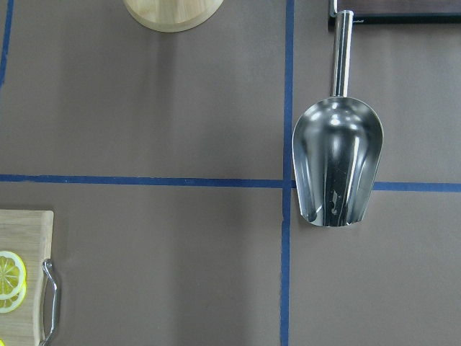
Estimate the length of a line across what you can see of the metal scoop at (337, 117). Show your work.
Real span ~ 23.4 cm
Endpoints: (337, 14), (337, 225)
Span in pixels = 225 - 14 = 211 px
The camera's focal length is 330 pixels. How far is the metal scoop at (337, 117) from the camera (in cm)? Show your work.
Depth = focal length * real span / span in pixels = 330 * 23.4 / 211 = 36.6 cm
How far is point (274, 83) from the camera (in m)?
0.423
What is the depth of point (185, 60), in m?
0.441
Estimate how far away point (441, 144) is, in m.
0.391
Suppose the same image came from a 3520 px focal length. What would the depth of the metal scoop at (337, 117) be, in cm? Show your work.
Depth = focal length * real span / span in pixels = 3520 * 23.4 / 211 = 390.4 cm
